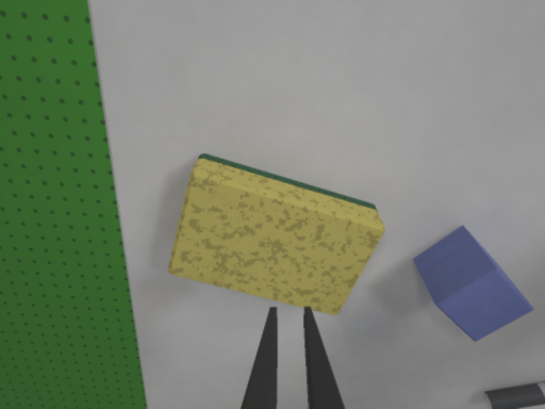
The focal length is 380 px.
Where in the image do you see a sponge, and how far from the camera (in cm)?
[273,235], 19.3 cm

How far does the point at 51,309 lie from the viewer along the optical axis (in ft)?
5.037

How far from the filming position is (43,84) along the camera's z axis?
3.610 ft

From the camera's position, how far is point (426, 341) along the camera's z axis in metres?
0.264

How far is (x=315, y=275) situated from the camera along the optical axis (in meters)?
0.205

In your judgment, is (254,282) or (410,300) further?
(410,300)

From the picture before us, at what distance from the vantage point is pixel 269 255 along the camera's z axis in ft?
0.652

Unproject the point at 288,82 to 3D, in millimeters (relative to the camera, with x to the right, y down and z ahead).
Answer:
(8, -58, 180)

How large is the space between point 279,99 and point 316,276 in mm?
94

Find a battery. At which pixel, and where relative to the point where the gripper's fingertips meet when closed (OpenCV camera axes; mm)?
(516, 396), offset (170, 96, 128)

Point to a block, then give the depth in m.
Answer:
(469, 284), 0.187 m

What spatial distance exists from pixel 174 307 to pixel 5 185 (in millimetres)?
1310

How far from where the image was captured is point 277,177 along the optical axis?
0.200 m

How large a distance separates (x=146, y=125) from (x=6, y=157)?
1293 mm

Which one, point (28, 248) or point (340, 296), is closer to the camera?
point (340, 296)

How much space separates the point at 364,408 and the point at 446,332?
97 millimetres

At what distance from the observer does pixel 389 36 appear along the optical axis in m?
0.170

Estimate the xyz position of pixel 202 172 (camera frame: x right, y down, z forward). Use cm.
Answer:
(-3.3, -1.5, 17.9)

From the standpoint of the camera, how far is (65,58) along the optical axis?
106.4 centimetres

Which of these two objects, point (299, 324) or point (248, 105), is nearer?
point (248, 105)
